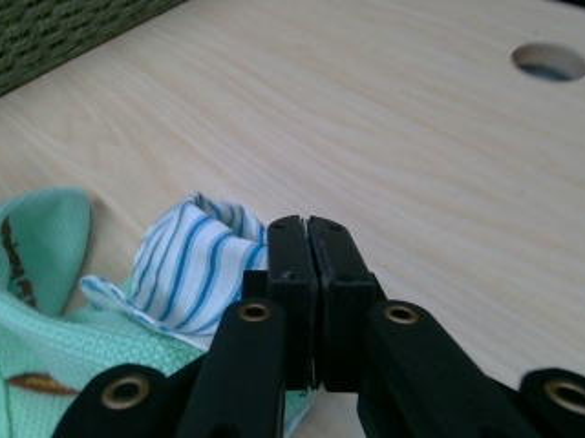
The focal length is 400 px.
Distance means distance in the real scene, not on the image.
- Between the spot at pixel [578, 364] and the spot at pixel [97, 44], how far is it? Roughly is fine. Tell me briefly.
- That's roughly 40 centimeters.
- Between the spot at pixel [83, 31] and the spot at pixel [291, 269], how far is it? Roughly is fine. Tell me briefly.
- That's roughly 34 centimeters.
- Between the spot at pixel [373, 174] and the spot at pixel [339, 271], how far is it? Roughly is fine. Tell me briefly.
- That's roughly 17 centimeters.
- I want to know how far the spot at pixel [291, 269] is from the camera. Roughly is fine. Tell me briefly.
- The spot at pixel [291, 269] sits about 8 centimeters away.
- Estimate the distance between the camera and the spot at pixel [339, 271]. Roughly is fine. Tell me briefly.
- Somewhere near 8 centimeters.
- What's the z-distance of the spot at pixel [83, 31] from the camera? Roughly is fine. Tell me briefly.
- Somewhere near 32 centimeters.
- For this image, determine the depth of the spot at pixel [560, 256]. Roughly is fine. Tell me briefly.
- I'd say 21 centimeters.
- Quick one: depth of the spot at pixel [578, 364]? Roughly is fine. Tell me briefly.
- About 18 centimeters.
